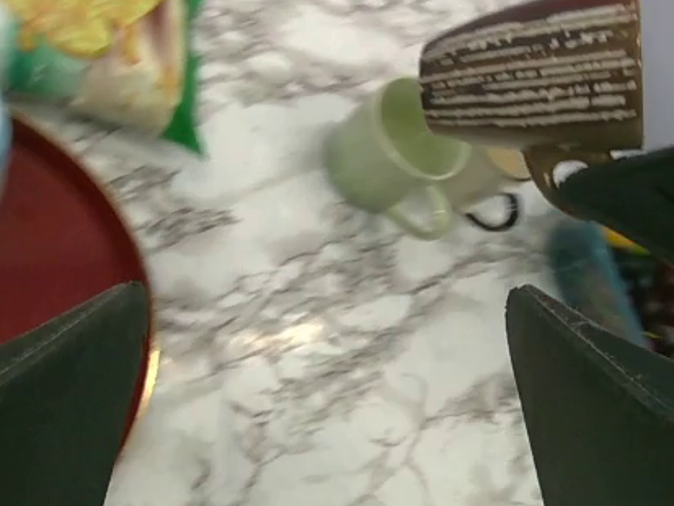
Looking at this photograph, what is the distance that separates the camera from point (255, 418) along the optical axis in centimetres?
45.0

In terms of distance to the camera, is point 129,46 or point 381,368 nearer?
point 129,46

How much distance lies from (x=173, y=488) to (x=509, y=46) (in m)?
0.332

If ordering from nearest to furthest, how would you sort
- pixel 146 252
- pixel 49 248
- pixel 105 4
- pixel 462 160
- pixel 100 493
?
pixel 100 493
pixel 105 4
pixel 49 248
pixel 146 252
pixel 462 160

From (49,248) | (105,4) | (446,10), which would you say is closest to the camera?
(105,4)

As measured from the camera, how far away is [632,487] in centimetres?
8.5

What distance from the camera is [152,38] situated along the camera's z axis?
0.402 m

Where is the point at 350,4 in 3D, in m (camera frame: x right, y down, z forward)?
(0.013, -0.240, 0.605)

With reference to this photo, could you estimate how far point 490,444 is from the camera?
543 mm

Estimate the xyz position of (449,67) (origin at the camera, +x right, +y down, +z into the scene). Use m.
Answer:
(0.046, -0.076, 0.258)

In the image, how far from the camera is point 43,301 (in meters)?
0.400

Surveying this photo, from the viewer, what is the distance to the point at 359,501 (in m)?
0.471

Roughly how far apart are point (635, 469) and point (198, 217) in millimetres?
414

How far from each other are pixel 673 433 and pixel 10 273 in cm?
40.1

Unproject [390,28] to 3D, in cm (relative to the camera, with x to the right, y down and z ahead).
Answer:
(5.4, -22.3, 62.4)

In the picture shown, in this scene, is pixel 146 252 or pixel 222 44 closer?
pixel 146 252

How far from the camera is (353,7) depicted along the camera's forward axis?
606mm

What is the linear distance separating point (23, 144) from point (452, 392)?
375mm

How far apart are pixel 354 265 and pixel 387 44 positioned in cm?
23.4

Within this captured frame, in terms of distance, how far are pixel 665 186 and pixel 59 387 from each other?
22.1 centimetres

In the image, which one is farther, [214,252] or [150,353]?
[214,252]

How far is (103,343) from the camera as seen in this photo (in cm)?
12.8

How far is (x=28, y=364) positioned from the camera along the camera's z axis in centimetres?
10.0
